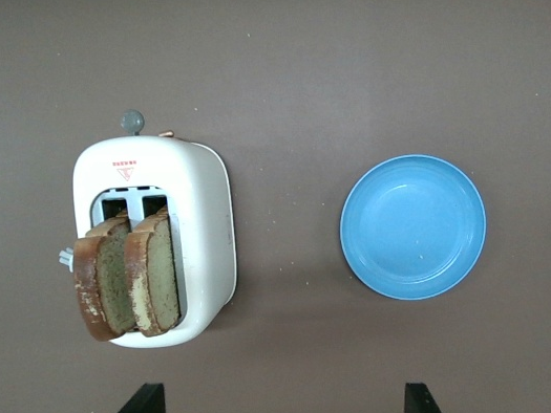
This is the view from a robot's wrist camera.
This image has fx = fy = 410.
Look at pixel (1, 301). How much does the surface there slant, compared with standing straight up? 90°.
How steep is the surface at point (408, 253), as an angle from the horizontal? 1°.
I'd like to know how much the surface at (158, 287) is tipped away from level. 88°.
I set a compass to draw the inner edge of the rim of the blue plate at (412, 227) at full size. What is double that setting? 18.4 centimeters.
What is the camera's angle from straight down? 6°.
